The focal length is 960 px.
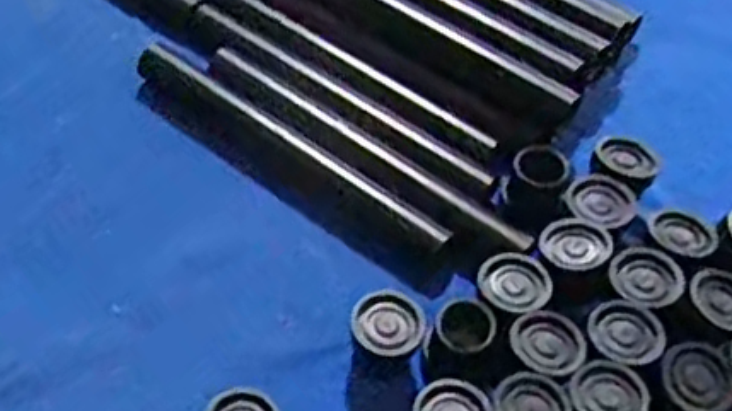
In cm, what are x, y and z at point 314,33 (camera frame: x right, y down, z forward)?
(-3.2, -10.7, 60.5)

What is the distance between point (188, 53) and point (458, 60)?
0.532 feet

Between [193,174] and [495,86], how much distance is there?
18.2 centimetres

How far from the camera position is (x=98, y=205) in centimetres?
53.1

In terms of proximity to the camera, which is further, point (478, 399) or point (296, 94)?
point (296, 94)

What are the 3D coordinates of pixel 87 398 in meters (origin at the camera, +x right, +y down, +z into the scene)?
(-0.138, 0.096, 0.466)

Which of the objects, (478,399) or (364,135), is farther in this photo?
(364,135)

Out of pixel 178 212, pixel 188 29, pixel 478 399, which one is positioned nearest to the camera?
pixel 478 399

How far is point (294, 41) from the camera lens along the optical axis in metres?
0.599

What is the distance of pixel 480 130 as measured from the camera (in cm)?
56.0

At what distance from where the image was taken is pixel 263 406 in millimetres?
432

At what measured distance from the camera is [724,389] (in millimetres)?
459

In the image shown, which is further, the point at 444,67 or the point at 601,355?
the point at 444,67

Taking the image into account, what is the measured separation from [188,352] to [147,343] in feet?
0.072

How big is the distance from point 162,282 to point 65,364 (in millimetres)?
67

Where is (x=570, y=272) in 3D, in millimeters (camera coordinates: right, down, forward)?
(101, 33, 490)

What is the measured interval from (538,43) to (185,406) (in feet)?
0.960

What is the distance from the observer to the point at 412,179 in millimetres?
537

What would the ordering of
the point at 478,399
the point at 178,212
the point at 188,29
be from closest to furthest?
the point at 478,399
the point at 178,212
the point at 188,29

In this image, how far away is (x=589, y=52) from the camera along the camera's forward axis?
22.88 inches

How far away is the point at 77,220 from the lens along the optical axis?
1.721 ft

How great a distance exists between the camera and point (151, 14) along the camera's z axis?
0.611m

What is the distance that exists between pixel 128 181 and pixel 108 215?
0.025 meters
